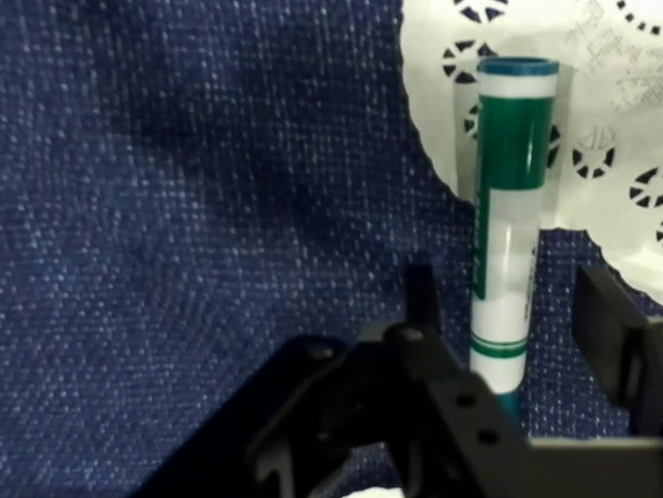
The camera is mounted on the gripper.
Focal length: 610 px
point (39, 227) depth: 20 centimeters
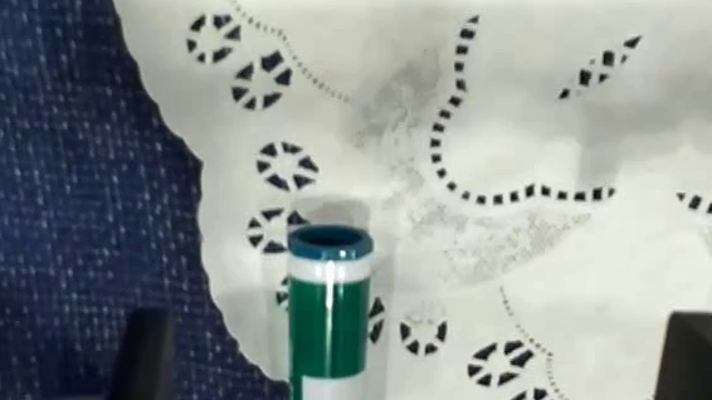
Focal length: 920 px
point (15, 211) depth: 21 centimeters
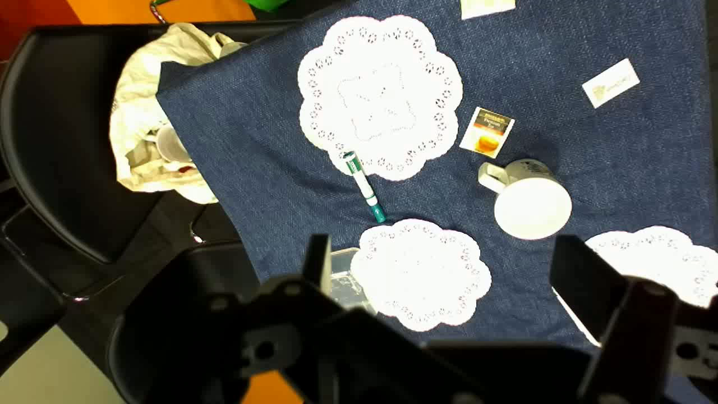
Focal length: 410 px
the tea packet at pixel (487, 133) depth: 60 centimeters
